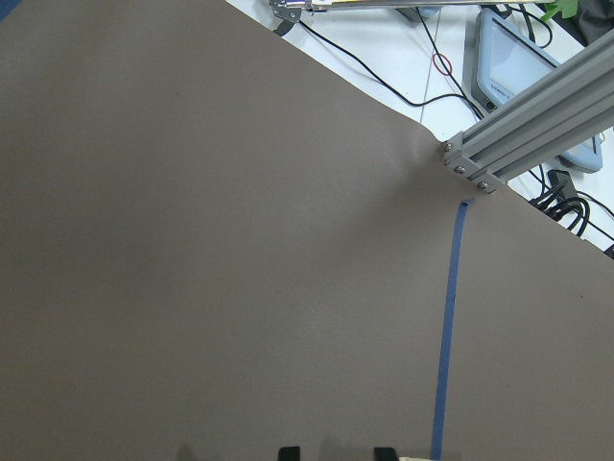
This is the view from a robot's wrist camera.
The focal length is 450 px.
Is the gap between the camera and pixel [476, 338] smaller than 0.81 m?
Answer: yes
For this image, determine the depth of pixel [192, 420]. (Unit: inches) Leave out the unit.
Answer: 10.2
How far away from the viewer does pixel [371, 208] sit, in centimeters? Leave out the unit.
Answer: 38.5
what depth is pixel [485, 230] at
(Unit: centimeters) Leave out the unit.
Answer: 44.9
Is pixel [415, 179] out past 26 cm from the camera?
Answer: yes
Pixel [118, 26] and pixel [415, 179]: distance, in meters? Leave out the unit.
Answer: 0.280
